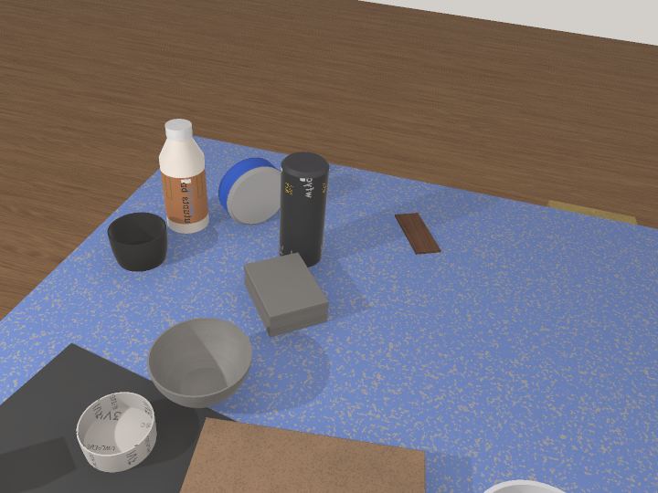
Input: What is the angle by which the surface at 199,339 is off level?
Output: 63 degrees
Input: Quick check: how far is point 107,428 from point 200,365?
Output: 99 millimeters
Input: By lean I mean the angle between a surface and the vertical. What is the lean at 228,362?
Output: 38 degrees
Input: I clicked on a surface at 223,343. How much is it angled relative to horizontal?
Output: 61 degrees
